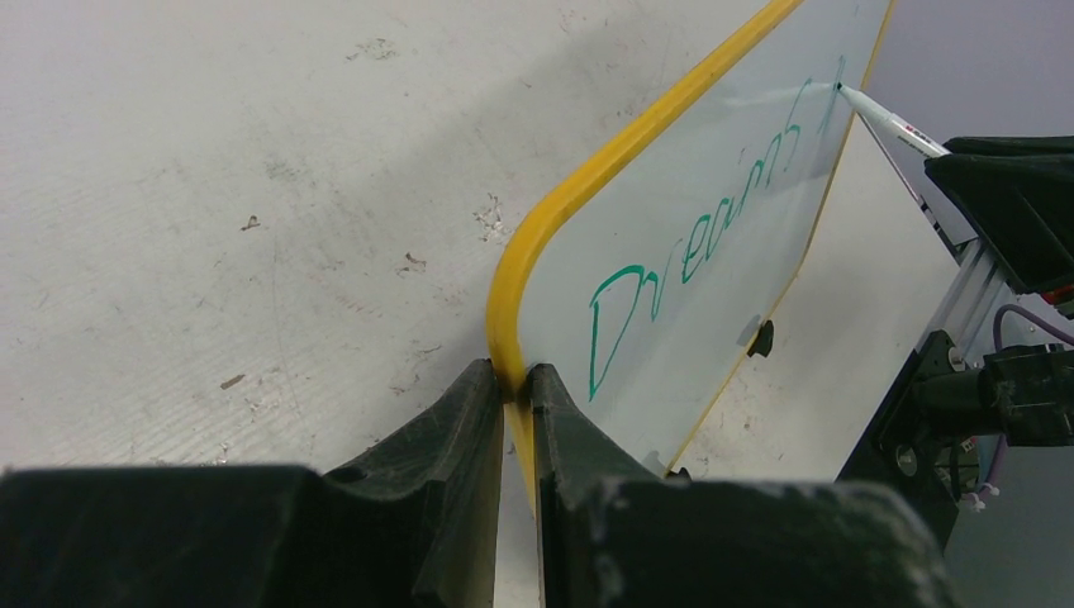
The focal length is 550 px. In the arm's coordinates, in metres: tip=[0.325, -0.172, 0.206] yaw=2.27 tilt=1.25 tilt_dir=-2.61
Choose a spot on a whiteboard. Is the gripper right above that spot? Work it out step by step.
Whiteboard: at (657, 279)
Where the gripper would land: (515, 373)
Offset right in the image ≈ 0.064 m
Offset up in the image ≈ 0.045 m
Image right, in the arm's axes = (cos(yaw), sin(yaw)) = (cos(2.27), sin(2.27)) = (-0.644, 0.765)
Image up, in the arm's axes = (-sin(yaw), cos(yaw)) = (-0.765, -0.644)
Move = offset right * image right + offset up * image up = 0.064 * (-0.644, 0.765) + 0.045 * (-0.765, -0.644) = (-0.076, 0.020) m
Goal = tip + move = (0.325, -0.172) + (-0.076, 0.020) = (0.249, -0.152) m
Distance to move = sqrt((-0.076)^2 + 0.020^2) = 0.079 m
Lined up (within 0.02 m)? 0.079 >= 0.02, so no
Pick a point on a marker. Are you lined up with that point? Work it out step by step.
Marker: at (874, 113)
Where the gripper would land: (515, 373)
Offset right in the image ≈ 0.211 m
Offset up in the image ≈ 0.164 m
Image right, in the arm's axes = (cos(yaw), sin(yaw)) = (cos(2.27), sin(2.27)) = (-0.644, 0.765)
Image up, in the arm's axes = (-sin(yaw), cos(yaw)) = (-0.765, -0.644)
Move = offset right * image right + offset up * image up = 0.211 * (-0.644, 0.765) + 0.164 * (-0.765, -0.644) = (-0.261, 0.056) m
Goal = tip + move = (0.325, -0.172) + (-0.261, 0.056) = (0.064, -0.116) m
Distance to move = sqrt((-0.261)^2 + 0.056^2) = 0.267 m
Lined up (within 0.02 m)? 0.267 >= 0.02, so no
